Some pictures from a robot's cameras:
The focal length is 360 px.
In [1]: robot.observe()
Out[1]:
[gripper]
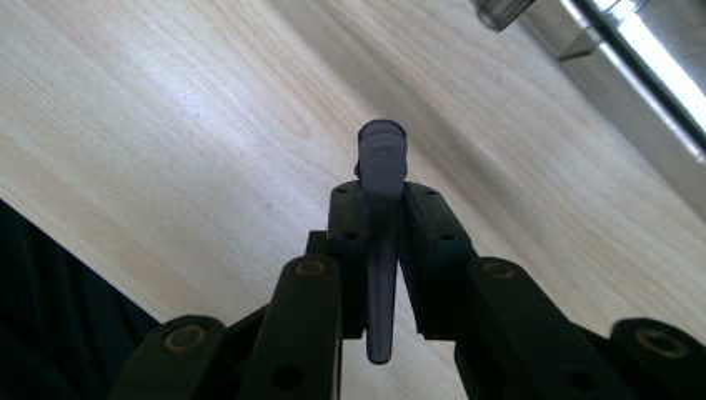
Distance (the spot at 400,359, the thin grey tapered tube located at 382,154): 15.0 centimetres
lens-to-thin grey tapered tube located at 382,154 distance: 8.7 centimetres
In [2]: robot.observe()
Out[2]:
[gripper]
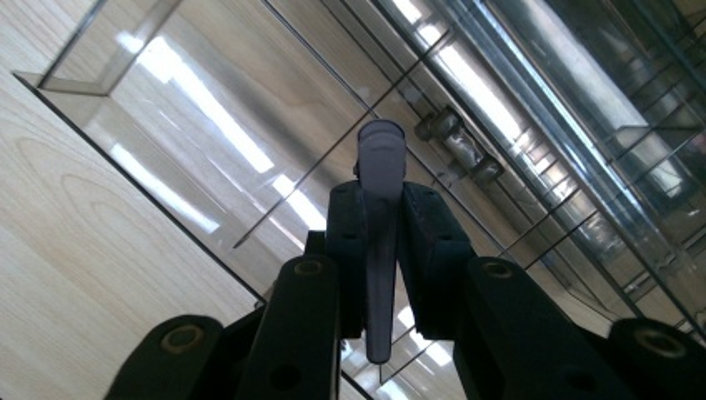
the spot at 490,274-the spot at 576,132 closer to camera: The spot at 490,274
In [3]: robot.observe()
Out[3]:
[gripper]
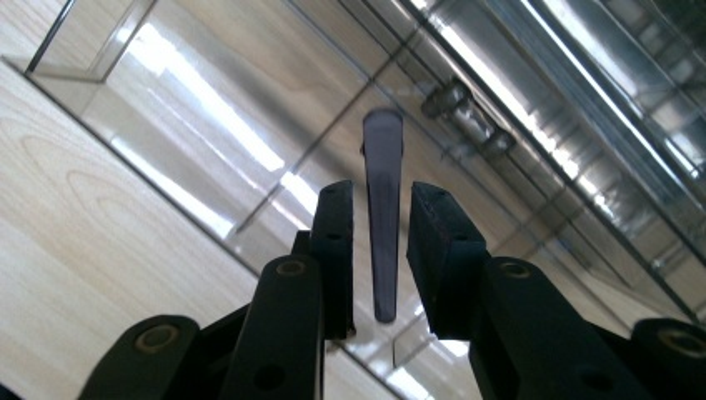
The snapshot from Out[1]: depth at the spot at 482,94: 16.7 centimetres
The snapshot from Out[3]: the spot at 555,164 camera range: 19.3 centimetres
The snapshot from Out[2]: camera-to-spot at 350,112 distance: 19.5 centimetres
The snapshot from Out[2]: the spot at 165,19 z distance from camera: 18.7 centimetres
